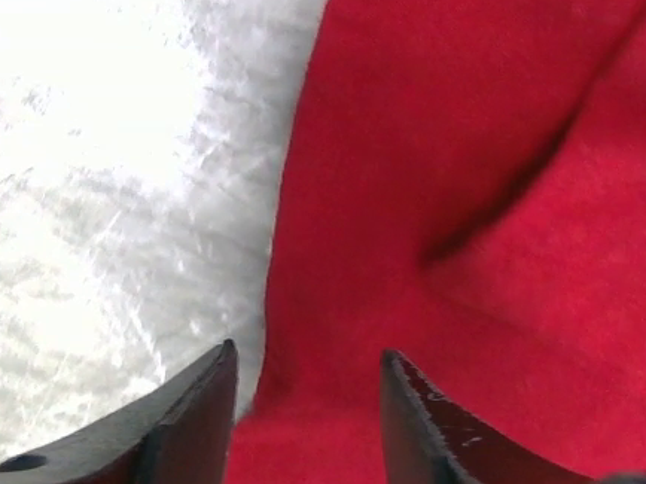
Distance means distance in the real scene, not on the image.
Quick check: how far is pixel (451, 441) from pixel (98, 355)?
0.13 metres.
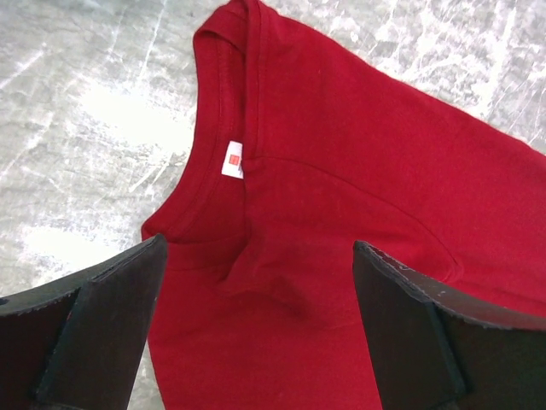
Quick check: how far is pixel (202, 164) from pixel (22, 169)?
0.12 metres.
